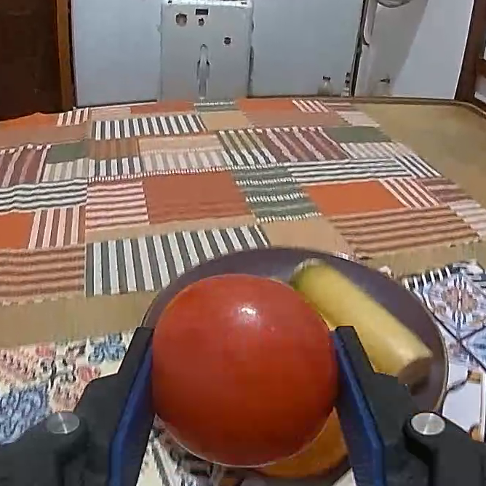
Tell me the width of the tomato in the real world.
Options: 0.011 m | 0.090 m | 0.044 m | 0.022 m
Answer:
0.044 m
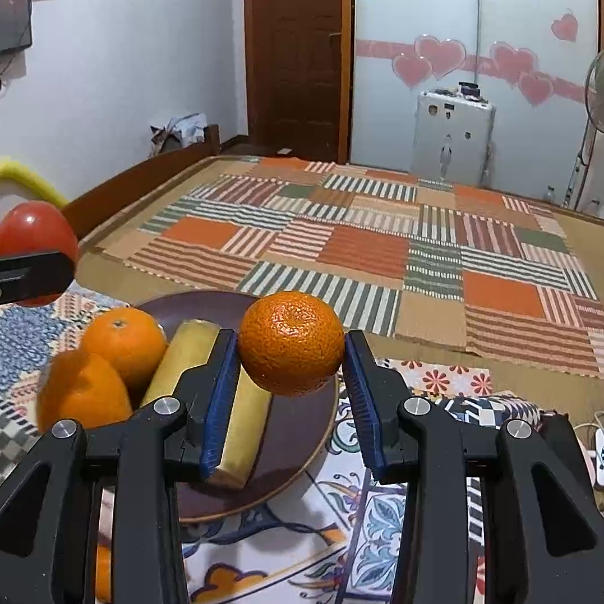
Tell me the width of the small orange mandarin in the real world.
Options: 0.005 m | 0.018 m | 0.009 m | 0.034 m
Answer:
0.034 m
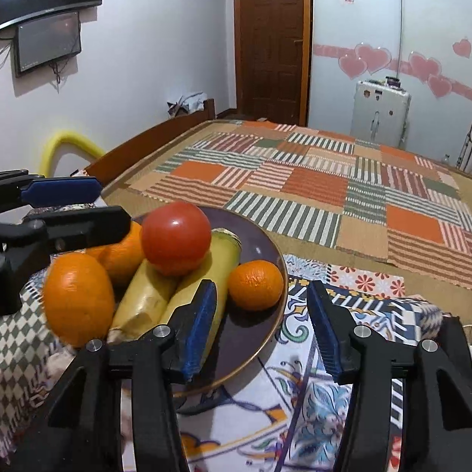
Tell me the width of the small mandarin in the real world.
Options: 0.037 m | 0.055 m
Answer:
0.037 m
